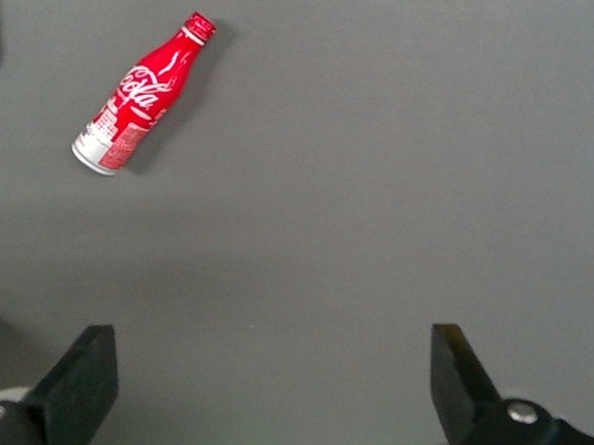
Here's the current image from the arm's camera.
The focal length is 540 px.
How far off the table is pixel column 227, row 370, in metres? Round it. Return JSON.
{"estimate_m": 0.00}
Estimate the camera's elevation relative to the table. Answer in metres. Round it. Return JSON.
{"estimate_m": 0.57}
